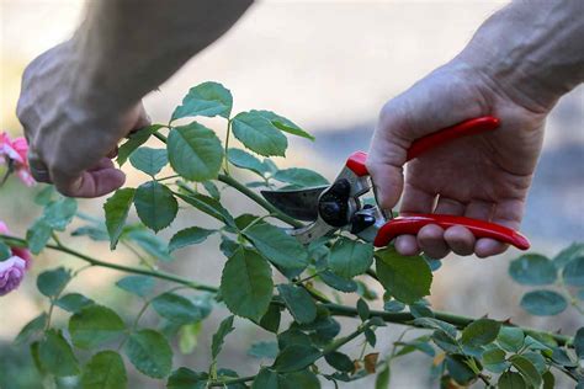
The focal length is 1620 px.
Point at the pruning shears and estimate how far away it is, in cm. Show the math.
Location: (372, 217)
Edge pixels: (266, 200), (518, 232)
Apparent size = sqrt((518 - 266)^2 + (232 - 200)^2) = 254 px
Physical size: about 19.5 cm
Distance = focal length * physical size / apparent size = 1620 * 19.5 / 254 = 124.4 cm
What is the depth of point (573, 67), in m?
1.24
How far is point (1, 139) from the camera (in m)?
1.40
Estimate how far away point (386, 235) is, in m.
1.22
